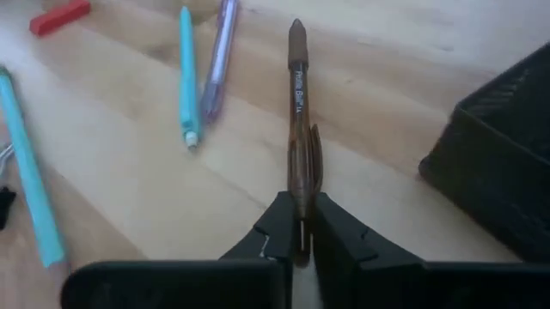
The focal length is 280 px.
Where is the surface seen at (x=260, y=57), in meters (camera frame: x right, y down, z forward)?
(-0.009, -0.059, 0.166)

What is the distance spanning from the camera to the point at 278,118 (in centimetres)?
13.9

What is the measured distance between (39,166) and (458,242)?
190mm

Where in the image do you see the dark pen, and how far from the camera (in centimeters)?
(299, 129), 12.1 centimeters

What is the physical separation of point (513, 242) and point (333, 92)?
0.095 m

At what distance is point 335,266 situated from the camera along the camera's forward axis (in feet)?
0.235

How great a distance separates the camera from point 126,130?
0.481 ft

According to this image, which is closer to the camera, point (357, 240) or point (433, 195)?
point (357, 240)

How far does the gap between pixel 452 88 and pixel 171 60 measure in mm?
160

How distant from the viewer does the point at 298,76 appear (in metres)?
0.137

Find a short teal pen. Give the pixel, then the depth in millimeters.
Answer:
(186, 73), 155 millimeters

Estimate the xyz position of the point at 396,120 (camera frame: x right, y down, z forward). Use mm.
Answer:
(56, -17, 130)

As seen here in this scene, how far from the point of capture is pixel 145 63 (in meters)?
0.176

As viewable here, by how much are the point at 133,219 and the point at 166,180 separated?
0.021 m

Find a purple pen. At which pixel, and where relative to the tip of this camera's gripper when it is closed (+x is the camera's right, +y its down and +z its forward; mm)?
(218, 58), offset (-44, -76, 54)

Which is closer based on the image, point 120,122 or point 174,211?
point 174,211

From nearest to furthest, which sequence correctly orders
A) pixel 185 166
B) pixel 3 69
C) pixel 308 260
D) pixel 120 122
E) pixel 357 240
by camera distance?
1. pixel 357 240
2. pixel 308 260
3. pixel 185 166
4. pixel 120 122
5. pixel 3 69

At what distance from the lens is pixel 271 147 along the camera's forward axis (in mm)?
130

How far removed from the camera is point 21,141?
14.4cm

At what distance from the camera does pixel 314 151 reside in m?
0.120
